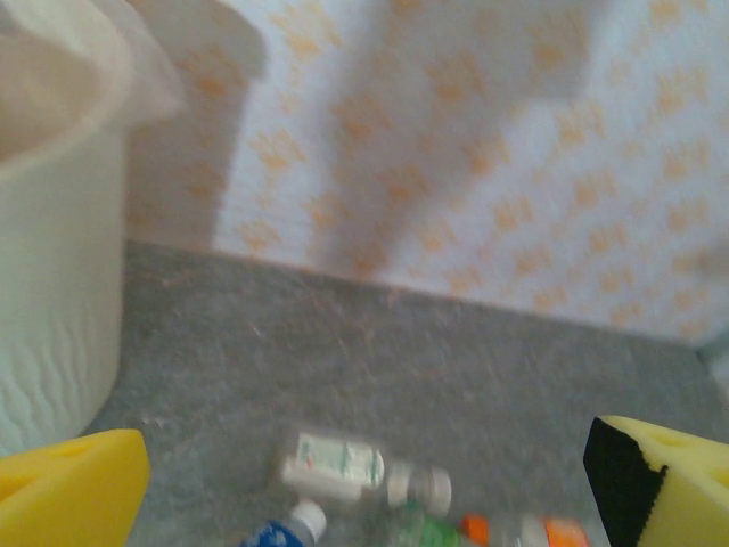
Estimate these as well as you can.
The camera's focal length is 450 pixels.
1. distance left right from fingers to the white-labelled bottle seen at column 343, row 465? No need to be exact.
It's 2 centimeters to the left.
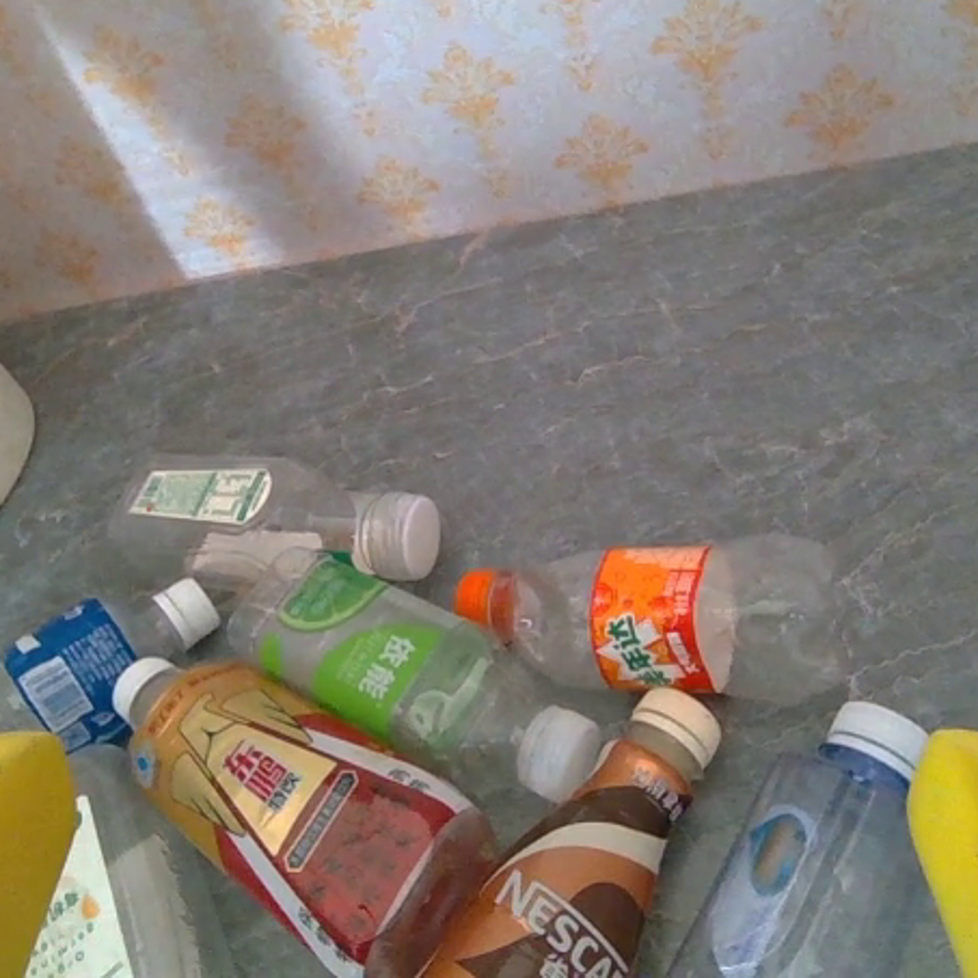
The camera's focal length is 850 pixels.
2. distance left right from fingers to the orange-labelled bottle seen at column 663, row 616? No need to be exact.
It's 6 centimeters to the right.
